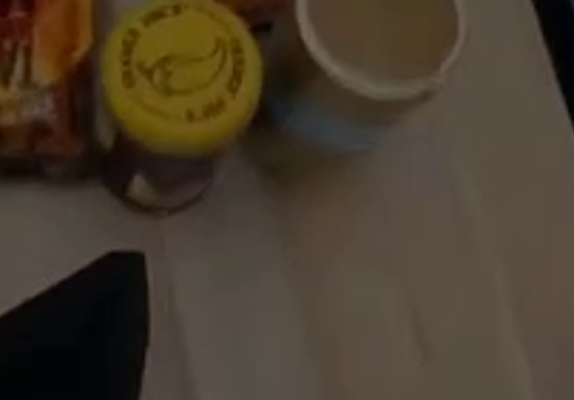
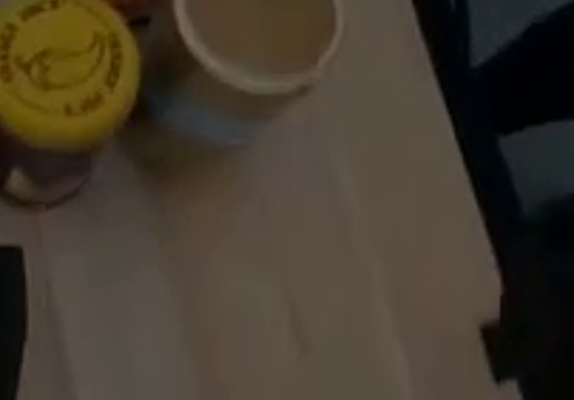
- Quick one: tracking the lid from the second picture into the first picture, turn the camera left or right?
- Right
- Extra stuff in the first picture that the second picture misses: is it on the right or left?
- Left
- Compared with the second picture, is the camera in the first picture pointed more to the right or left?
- Left
